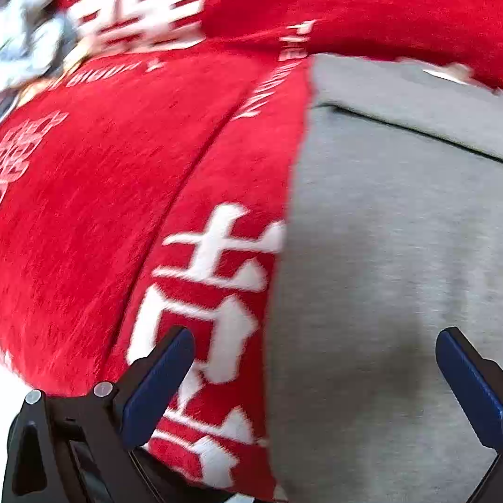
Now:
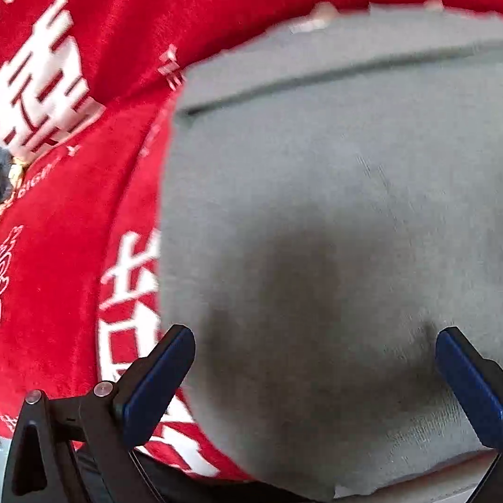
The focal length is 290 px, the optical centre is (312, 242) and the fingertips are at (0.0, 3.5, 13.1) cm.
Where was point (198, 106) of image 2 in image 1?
[350, 109]
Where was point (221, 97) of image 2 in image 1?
[373, 112]
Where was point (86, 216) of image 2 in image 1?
[157, 150]
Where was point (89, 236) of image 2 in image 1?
[156, 176]
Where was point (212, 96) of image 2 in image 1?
[364, 110]
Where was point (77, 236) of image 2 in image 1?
[140, 167]
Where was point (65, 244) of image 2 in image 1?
[121, 169]
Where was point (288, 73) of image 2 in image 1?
[438, 125]
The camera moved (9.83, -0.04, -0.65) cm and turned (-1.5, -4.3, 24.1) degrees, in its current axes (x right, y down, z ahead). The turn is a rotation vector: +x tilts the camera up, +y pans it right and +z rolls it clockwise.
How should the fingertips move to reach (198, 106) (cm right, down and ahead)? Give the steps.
Match in image 1: (350, 109)
Lens distortion: too large to triangulate
Depth: about 22.9 cm
Right of the camera: about -10.3 cm
Down from the camera: about -12.4 cm
Offset = (right, down, depth) - fingertips = (-10.3, -12.4, 22.9) - (0.0, 3.5, 13.1) = (-10.3, -15.9, 9.8) cm
Between the fingers? no
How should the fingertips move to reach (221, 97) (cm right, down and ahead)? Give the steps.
Match in image 1: (373, 112)
Lens distortion: too large to triangulate
Depth: about 22.4 cm
Right of the camera: about -8.0 cm
Down from the camera: about -12.9 cm
Offset = (right, down, depth) - fingertips = (-8.0, -12.9, 22.4) - (0.0, 3.5, 13.1) = (-8.0, -16.4, 9.3) cm
Between the fingers? no
